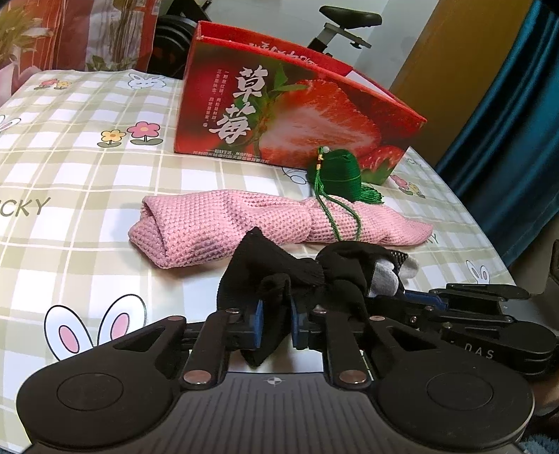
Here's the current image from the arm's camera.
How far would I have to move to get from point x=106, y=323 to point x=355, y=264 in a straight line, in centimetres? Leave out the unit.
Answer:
17.7
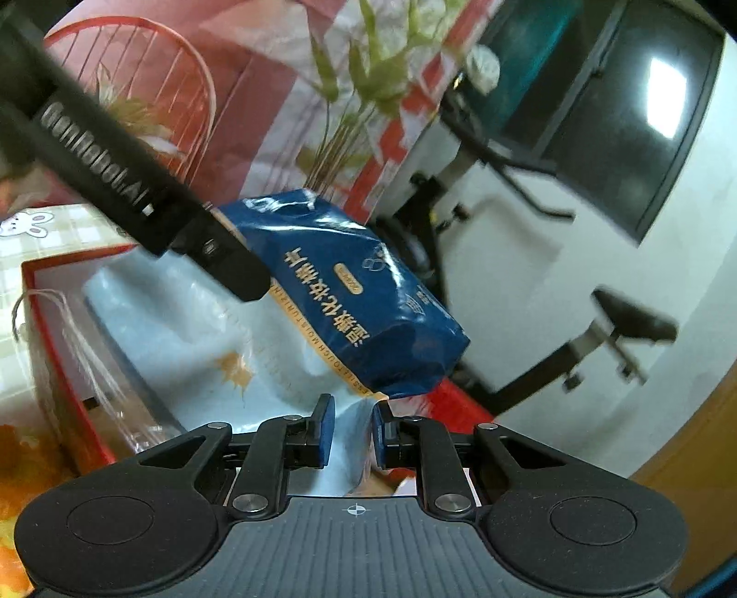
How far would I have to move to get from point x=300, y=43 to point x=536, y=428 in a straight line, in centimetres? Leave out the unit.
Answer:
124.0
